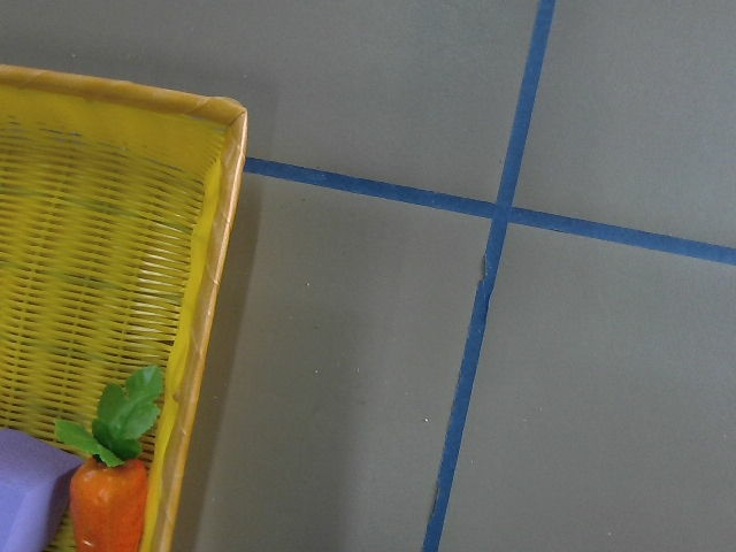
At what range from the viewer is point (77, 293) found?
13.64 inches

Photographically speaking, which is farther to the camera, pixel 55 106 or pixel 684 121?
pixel 684 121

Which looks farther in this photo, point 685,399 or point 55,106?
point 685,399

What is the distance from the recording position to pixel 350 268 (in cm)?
34.4

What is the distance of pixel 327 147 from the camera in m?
0.343

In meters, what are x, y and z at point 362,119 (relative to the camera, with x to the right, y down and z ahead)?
(-0.004, -0.100, 0.342)

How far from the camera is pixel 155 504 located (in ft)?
0.977

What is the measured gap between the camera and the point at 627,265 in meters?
0.334

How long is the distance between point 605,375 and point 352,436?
0.545 feet

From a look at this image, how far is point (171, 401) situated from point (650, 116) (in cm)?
33.8

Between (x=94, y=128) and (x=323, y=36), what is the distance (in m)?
0.153

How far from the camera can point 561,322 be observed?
1.108 ft

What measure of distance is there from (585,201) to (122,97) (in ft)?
0.913

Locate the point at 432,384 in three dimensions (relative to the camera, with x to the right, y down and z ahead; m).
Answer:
(0.041, 0.071, 0.343)

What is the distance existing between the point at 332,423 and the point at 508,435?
114 millimetres

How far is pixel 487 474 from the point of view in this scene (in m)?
0.343

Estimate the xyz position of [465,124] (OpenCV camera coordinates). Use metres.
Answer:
(0.061, -0.095, 0.338)

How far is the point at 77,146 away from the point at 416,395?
0.272 metres

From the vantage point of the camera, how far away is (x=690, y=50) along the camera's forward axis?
32.9cm

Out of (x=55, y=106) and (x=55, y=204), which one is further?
(x=55, y=204)

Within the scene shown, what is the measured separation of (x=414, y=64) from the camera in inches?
13.35
